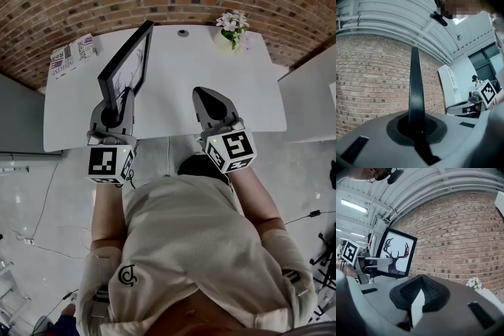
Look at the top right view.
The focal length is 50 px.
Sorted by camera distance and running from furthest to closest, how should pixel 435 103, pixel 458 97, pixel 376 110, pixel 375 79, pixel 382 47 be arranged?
pixel 458 97 → pixel 435 103 → pixel 382 47 → pixel 375 79 → pixel 376 110

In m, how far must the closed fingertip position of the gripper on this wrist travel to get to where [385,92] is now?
0.575

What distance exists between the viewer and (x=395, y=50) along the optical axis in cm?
78.2

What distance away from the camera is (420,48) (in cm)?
139.2

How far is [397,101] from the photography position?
1.891ft

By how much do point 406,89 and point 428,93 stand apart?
1.539ft

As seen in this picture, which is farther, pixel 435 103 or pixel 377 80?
pixel 435 103

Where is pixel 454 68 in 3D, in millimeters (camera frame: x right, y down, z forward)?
(1551, -661, 1990)

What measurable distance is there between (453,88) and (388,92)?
1.282m

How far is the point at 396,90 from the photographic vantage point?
610 millimetres

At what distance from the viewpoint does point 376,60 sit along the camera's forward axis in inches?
20.55

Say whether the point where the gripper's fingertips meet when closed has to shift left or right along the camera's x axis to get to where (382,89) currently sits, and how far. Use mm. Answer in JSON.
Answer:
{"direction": "left", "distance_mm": 444}

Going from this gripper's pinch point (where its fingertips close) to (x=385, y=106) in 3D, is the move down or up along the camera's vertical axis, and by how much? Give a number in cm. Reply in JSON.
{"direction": "down", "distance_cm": 21.0}

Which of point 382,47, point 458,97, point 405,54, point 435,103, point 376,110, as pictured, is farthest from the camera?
point 458,97

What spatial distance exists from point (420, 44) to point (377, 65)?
1.233m

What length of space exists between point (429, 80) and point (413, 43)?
1.182 m

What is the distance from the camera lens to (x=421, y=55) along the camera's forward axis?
127.0 centimetres

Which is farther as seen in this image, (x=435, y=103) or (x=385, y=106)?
(x=435, y=103)

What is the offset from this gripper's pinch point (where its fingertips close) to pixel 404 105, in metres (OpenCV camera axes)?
(-0.191, 0.245, 0.507)

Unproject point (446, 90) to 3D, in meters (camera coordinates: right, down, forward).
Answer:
(0.669, 0.168, 1.191)

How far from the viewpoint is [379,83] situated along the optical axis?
48.8 cm

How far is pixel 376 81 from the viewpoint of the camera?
1.543ft

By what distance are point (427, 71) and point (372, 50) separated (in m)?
1.180

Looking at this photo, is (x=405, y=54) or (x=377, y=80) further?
(x=405, y=54)

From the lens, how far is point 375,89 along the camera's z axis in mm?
445

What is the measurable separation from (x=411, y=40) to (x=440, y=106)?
1.809 metres

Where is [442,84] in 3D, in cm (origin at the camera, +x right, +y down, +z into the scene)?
(65.8, 1.4, 143.0)
